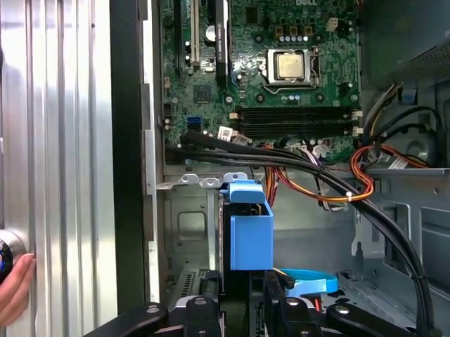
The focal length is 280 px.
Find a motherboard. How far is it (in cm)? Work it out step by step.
Pixel: (260, 71)
Edges: (163, 80), (358, 80)
Span in pixels = 358 − 163 = 195 px
Physical span ≈ 24.3 cm
Distance from the camera = focal length × physical span / span in pixels = 280 × 24.3 / 195 = 34.9 cm
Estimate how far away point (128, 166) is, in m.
0.182
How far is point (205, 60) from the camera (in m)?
0.340
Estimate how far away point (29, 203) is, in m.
0.351
